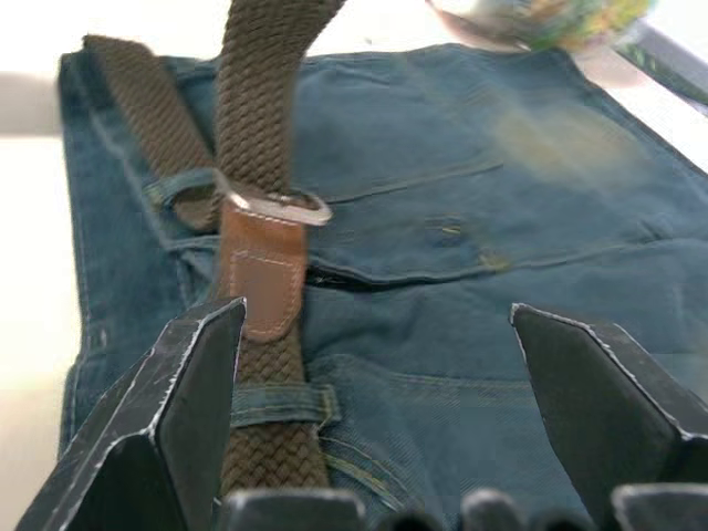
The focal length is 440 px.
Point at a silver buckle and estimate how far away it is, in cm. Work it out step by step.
Location: (251, 199)
Edges: (217, 186), (331, 216)
Apparent span = sqrt((331 - 217)^2 + (216 - 186)^2) = 118 px
Real span ≈ 5.1 cm
Distance = focal length * real span / apparent span = 440 * 5.1 / 118 = 19.0 cm
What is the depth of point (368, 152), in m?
0.283
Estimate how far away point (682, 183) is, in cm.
35.8
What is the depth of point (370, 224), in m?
0.239
